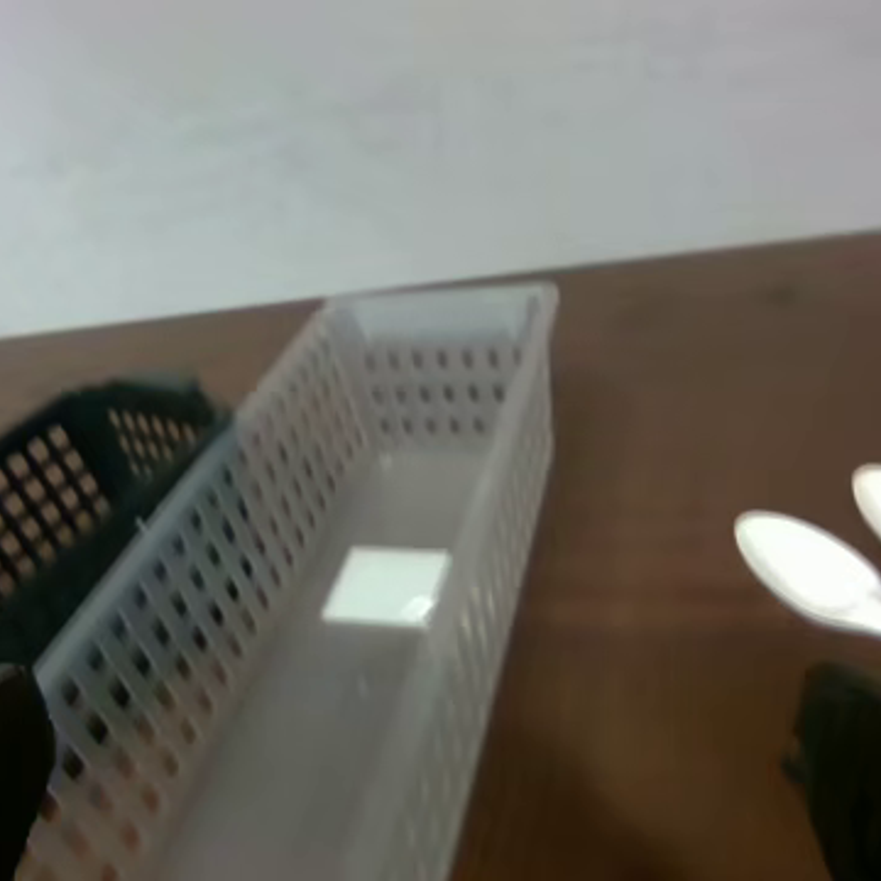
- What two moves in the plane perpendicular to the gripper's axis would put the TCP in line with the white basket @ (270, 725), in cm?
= 5.5 to the left, 16.5 down
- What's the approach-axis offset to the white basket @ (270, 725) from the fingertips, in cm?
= 16.8
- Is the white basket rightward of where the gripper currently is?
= No.
